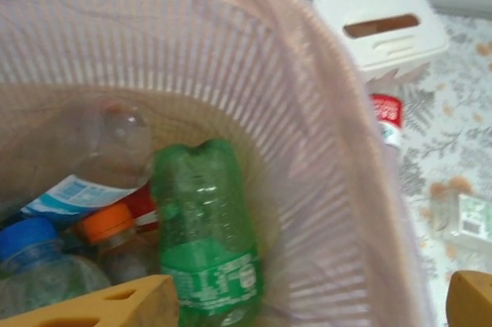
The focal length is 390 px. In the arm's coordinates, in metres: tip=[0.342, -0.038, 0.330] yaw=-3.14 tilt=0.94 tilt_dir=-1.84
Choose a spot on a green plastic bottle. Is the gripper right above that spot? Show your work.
Green plastic bottle: at (207, 247)
Where the gripper would land: (219, 317)
Error right in the image ≈ -0.012 m
Error up in the image ≈ 0.039 m
Image right, in the arm's axes = (cos(yaw), sin(yaw)) = (cos(-3.14), sin(-3.14)) = (-1.000, -0.002)
Image up, in the arm's axes = (-sin(yaw), cos(yaw)) = (0.002, -1.000)
Move = error right × image right + error up × image up = -0.012 × (-1.000, -0.002) + 0.039 × (0.002, -1.000) = (0.012, -0.039) m
New position = tip + move = (0.342, -0.038) + (0.012, -0.039) = (0.354, -0.077) m
Length of the move = √(0.012² + (-0.039)²) = 0.041 m
Lined up (within 0.02 m)? 0.041 ≥ 0.02, so no
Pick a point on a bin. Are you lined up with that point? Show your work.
Bin: at (166, 23)
Where the gripper would land: (219, 317)
Error right in the image ≈ -0.051 m
Error up in the image ≈ 0.130 m
Image right, in the arm's axes = (cos(yaw), sin(yaw)) = (cos(-3.14), sin(-3.14)) = (-1.000, -0.002)
Image up, in the arm's axes = (-sin(yaw), cos(yaw)) = (0.002, -1.000)
Move = error right × image right + error up × image up = -0.051 × (-1.000, -0.002) + 0.130 × (0.002, -1.000) = (0.051, -0.130) m
New position = tip + move = (0.342, -0.038) + (0.051, -0.130) = (0.393, -0.168) m
Length of the move = √(0.051² + (-0.130)²) = 0.140 m
Lined up (within 0.02 m)? 0.140 ≥ 0.02, so no
